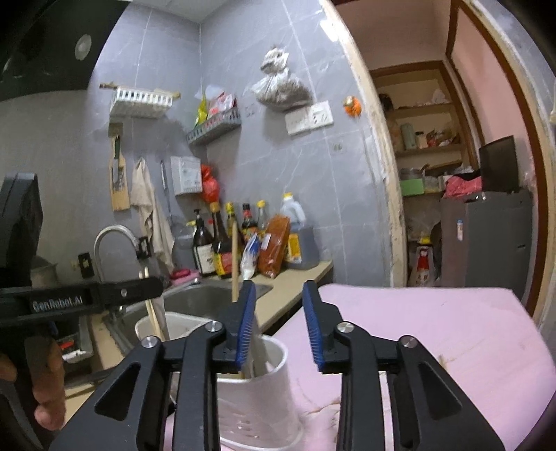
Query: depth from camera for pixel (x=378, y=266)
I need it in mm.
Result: around 641 millimeters
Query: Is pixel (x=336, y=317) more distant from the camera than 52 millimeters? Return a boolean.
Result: true
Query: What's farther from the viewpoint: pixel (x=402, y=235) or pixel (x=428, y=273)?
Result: pixel (x=428, y=273)
